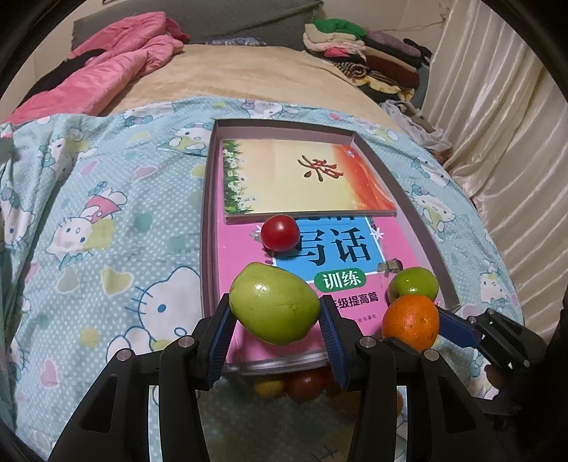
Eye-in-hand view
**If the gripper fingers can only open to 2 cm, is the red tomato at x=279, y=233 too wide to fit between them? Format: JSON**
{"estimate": true}

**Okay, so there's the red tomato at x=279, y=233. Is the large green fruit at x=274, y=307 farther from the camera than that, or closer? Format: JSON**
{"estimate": "closer"}

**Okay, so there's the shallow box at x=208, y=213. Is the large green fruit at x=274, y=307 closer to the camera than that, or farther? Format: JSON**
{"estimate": "closer"}

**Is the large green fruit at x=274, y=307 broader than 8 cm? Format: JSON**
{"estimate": false}

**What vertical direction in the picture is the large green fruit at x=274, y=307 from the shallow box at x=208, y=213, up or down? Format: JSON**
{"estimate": "down"}

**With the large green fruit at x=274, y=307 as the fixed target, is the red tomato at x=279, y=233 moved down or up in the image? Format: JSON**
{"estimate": "down"}

